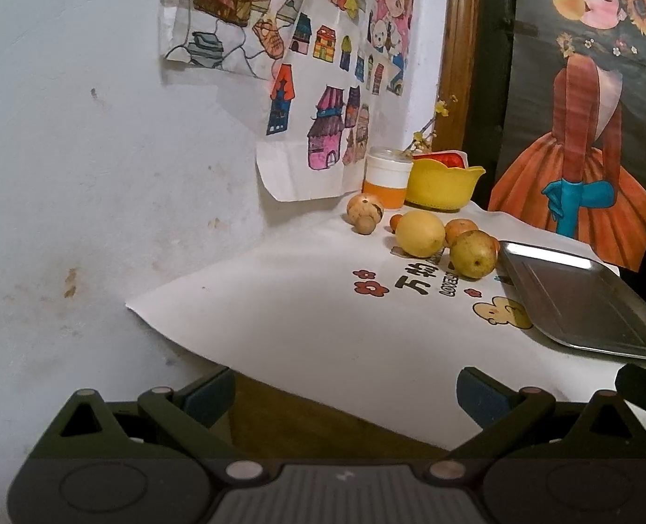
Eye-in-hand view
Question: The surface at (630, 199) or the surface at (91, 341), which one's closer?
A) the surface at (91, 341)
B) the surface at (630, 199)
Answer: A

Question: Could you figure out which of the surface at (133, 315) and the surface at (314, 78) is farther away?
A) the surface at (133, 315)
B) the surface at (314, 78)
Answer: B

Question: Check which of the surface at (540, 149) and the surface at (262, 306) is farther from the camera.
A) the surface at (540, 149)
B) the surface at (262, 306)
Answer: A

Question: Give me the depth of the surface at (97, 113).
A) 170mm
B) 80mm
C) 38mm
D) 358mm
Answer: A

